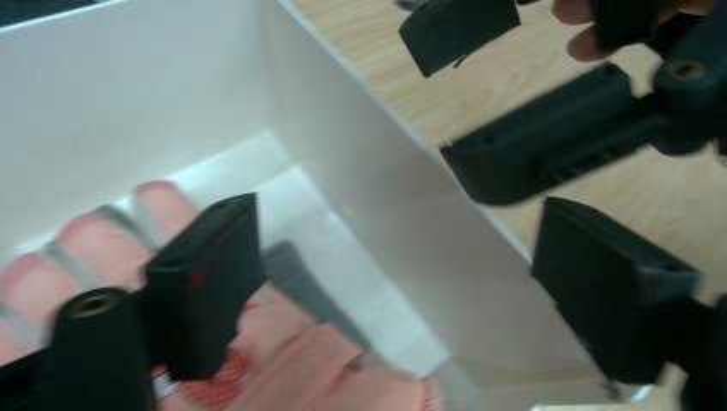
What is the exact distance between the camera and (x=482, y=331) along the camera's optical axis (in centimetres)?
22.3

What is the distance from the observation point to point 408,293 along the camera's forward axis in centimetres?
28.2

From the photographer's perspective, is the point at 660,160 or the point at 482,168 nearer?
the point at 482,168

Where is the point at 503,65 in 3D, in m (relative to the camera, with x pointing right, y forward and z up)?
(0.165, 0.437, 0.165)

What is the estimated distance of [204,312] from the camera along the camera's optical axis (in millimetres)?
72

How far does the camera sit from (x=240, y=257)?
8.7cm

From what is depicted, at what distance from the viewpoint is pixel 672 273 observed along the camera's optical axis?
0.060 metres

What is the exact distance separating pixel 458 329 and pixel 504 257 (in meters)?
0.095

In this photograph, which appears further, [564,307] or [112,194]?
[112,194]

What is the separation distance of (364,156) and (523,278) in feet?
0.378

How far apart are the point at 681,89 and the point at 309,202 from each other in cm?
26.3

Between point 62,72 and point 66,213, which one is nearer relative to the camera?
point 62,72

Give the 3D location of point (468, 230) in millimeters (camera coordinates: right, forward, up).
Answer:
(52, 185, -12)

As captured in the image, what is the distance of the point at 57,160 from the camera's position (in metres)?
0.233

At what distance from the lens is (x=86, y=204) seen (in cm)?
27.1

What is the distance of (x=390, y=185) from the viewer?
0.735 feet

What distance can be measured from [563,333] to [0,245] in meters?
0.343
